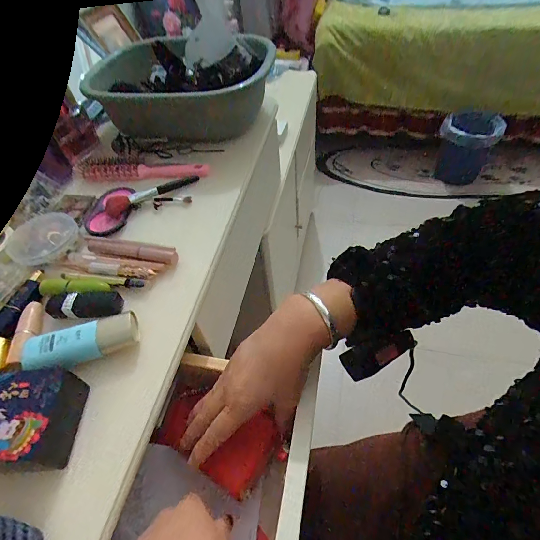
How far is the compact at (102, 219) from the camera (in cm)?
46.3
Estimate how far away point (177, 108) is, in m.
0.501
